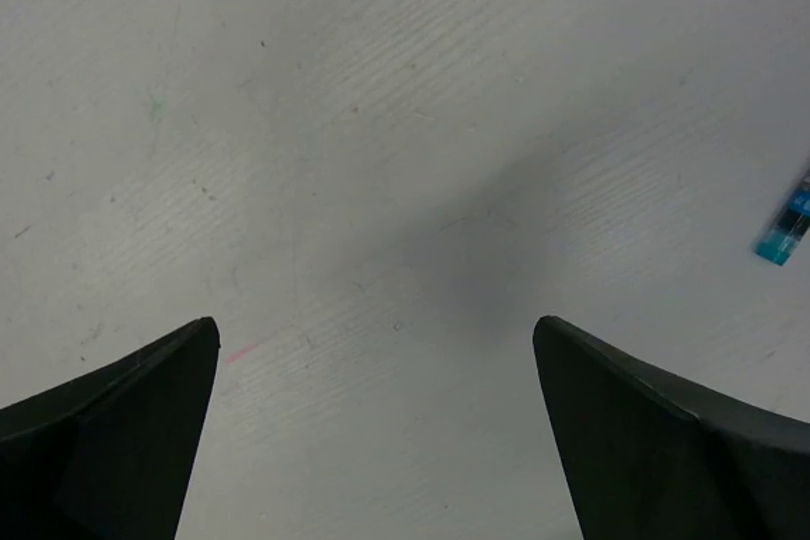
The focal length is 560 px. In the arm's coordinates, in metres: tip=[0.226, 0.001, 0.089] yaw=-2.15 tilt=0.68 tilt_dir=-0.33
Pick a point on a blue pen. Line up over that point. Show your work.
Blue pen: pixel (799, 213)
Going straight down, the gripper lands at: (415, 242)
Offset right in the image ≈ 0.138 m
Offset up in the image ≈ 0.016 m
Image right, in the arm's axes = (cos(yaw), sin(yaw)) = (cos(-2.15), sin(-2.15)) = (-0.547, -0.837)
Image up, in the arm's axes = (-sin(yaw), cos(yaw)) = (0.837, -0.547)
Move = offset right · image right + offset up · image up = 0.138 · (-0.547, -0.837) + 0.016 · (0.837, -0.547) = (-0.062, -0.124) m
Target = tip + move = (0.226, 0.001) + (-0.062, -0.124) = (0.164, -0.123) m
Length of the move = √((-0.062)² + (-0.124)²) = 0.139 m
Lined up already (within 0.02 m)? 0.139 ≥ 0.02, so no
